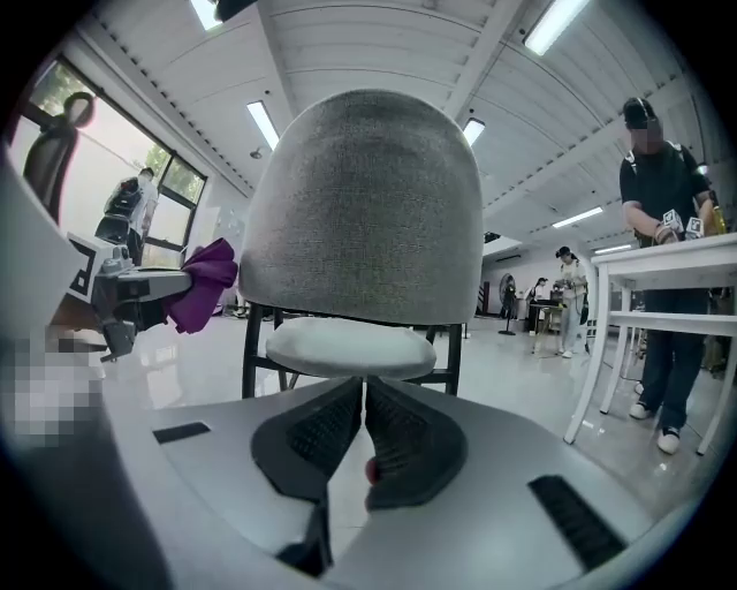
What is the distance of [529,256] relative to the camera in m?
4.688

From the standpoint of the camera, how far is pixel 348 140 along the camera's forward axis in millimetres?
145

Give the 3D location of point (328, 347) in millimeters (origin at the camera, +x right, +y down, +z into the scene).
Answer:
(-77, 107, 325)

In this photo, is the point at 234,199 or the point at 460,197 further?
the point at 234,199

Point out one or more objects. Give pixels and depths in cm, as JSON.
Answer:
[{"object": "seat", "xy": [351, 346], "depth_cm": 33.6}]

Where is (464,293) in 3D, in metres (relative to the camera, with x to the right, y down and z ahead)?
(0.131, 0.002, 0.219)

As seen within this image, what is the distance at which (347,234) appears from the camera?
16.3 centimetres

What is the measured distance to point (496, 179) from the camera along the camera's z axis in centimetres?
243.2

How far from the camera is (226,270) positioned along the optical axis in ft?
0.697

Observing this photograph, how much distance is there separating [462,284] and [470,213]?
0.300 feet

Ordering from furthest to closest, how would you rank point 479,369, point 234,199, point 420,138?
point 234,199, point 479,369, point 420,138

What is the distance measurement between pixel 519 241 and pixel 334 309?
238.03 inches

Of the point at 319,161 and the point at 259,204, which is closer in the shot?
the point at 319,161

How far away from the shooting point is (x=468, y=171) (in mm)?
176

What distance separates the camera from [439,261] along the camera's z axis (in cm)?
18.5

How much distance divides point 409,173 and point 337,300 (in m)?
0.148

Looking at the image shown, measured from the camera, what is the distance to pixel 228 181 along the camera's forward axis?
9.099ft

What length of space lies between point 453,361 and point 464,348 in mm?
2223
